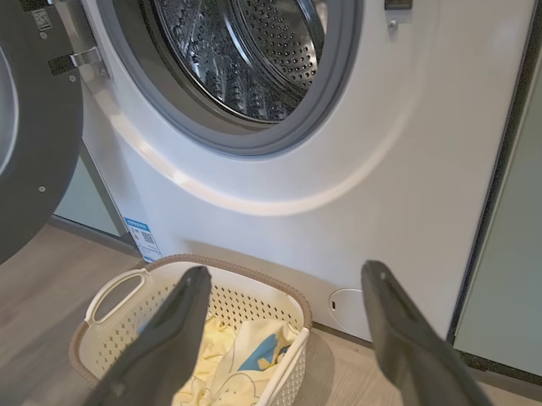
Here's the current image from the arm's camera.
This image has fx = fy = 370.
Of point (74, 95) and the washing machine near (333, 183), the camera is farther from point (74, 95).
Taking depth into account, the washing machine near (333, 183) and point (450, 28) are eight inches apart.
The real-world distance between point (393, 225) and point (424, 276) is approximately three inches.
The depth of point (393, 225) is sixteen inches.
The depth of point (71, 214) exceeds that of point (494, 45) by twenty-three inches.
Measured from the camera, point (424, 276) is sixteen inches away.
